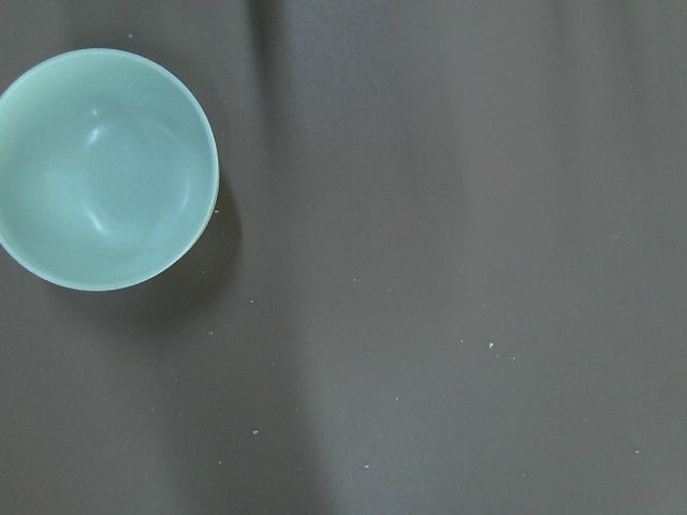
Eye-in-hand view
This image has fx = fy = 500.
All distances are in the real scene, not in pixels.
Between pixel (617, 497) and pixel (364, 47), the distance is 348 mm.
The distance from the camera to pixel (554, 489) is 332 mm.
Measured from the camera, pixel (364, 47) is 331 mm away.
